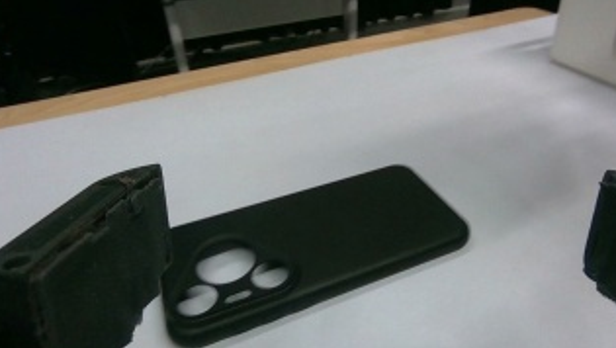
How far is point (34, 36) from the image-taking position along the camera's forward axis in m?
1.69

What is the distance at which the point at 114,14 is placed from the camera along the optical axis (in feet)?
4.98

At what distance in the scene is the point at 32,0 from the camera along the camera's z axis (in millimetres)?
1581

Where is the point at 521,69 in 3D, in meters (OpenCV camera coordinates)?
(0.223, -0.109, 0.426)

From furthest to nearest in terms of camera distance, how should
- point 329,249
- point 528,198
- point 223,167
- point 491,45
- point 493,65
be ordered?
point 491,45 → point 493,65 → point 223,167 → point 528,198 → point 329,249

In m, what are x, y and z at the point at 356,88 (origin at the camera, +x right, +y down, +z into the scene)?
(0.047, -0.081, 0.402)

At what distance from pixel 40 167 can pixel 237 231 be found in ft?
0.59

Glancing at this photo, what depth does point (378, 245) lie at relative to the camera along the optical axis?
0.737 feet

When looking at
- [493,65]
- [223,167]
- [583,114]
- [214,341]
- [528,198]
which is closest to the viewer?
[214,341]

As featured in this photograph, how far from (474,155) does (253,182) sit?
0.528ft

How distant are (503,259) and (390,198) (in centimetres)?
7.2

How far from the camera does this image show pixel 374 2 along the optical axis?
2.42 m

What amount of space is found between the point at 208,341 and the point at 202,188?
0.12 meters

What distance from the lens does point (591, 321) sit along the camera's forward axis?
0.19 metres

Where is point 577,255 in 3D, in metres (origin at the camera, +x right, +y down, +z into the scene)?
(0.149, 0.045, 0.223)

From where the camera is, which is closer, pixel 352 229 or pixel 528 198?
pixel 352 229

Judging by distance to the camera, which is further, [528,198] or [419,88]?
[419,88]

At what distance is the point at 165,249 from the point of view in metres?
0.09

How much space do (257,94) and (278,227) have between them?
194 millimetres

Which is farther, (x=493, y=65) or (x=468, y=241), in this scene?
(x=493, y=65)

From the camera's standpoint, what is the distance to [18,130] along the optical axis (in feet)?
1.20

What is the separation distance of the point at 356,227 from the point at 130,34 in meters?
1.60

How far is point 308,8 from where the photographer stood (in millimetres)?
1818
